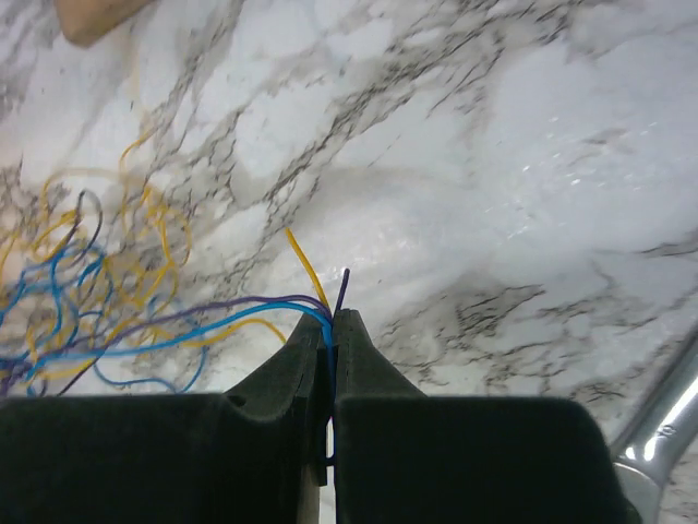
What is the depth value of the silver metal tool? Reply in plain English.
Around 16.9 centimeters.
